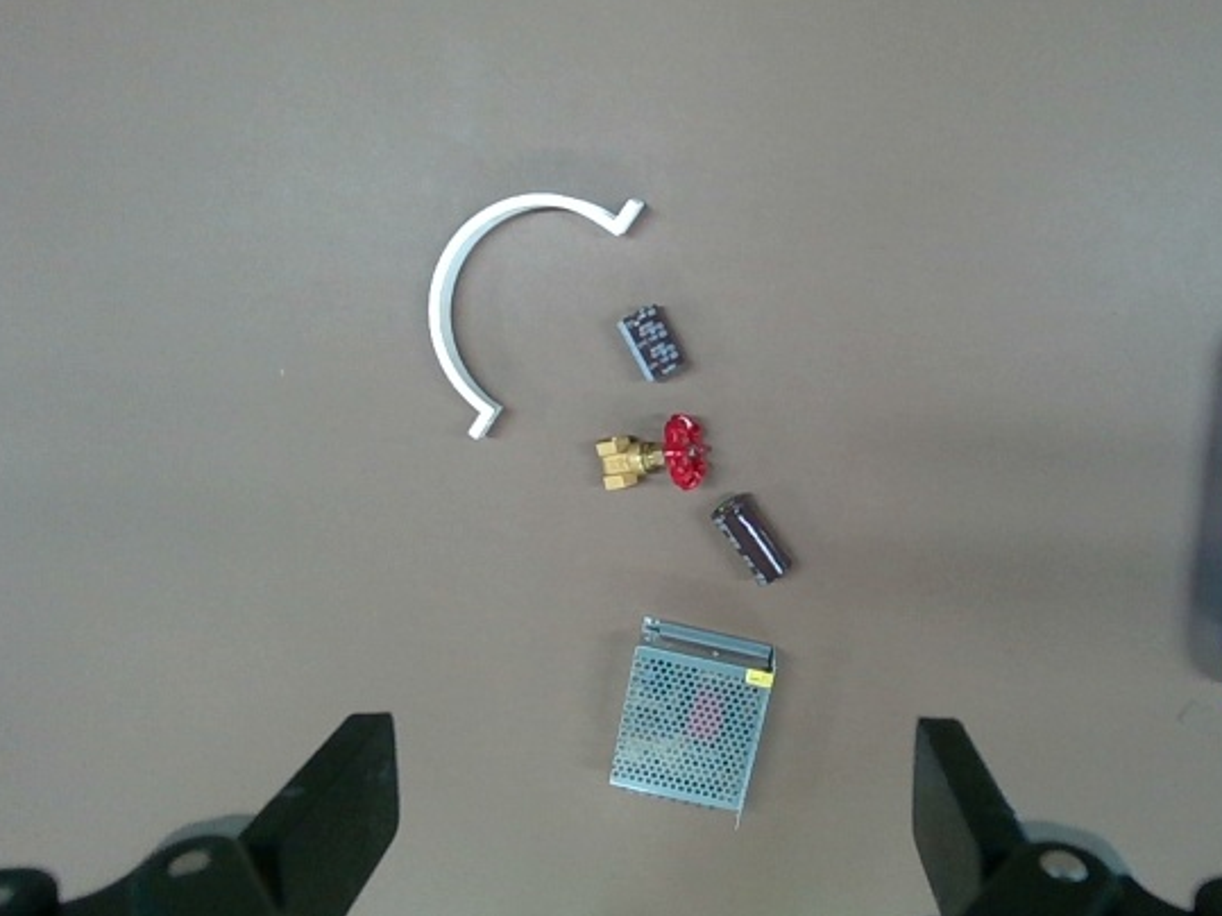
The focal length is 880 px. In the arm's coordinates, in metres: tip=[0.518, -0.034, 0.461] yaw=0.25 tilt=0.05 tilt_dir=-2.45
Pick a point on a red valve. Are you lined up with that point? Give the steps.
Red valve: at (685, 447)
Going straight down, the gripper lands at: (727, 448)
Gap right in the picture: about -0.026 m
Gap up in the picture: about 0.007 m
Picture right, in the arm's axes = (cos(yaw), sin(yaw)) = (cos(0.25), sin(0.25)) = (0.969, 0.247)
Picture up, in the arm's axes = (-sin(yaw), cos(yaw)) = (-0.247, 0.969)
Move = gap right * picture right + gap up * picture up = -0.026 * (0.969, 0.247) + 0.007 * (-0.247, 0.969) = (-0.027, 0.000) m
Goal = tip + move = (0.518, -0.034) + (-0.027, 0.000) = (0.491, -0.034) m
Length of the move = sqrt((-0.027)^2 + 0.000^2) = 0.027 m
Lined up (within 0.02 m)? 0.027 >= 0.02, so no
